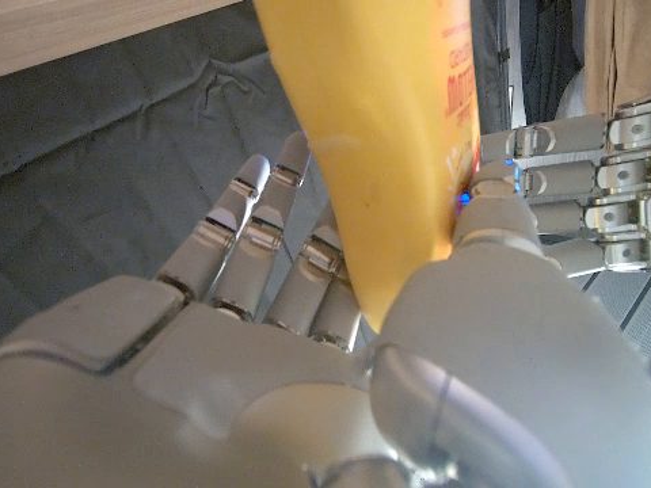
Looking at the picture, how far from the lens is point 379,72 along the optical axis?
0.08 metres

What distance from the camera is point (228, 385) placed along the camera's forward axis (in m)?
0.06

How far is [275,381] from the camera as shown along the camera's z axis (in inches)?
2.38

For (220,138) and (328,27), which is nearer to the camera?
(328,27)

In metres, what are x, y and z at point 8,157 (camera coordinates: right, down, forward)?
(-0.403, -0.101, 0.354)

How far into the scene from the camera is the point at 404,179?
0.304 feet

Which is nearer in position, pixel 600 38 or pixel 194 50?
pixel 194 50

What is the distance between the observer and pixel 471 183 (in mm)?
108

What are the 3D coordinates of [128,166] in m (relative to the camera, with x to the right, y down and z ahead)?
(-0.295, -0.107, 0.429)

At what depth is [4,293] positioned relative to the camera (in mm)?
375

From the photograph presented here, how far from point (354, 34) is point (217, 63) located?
1.585ft

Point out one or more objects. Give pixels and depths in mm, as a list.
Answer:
- bottle (384,149): 89 mm

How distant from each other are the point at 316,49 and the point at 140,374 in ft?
0.27

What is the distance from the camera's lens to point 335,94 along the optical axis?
0.08 m

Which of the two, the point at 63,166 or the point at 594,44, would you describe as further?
the point at 594,44

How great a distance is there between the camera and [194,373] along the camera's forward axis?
0.06 meters

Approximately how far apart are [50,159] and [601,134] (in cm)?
55.9
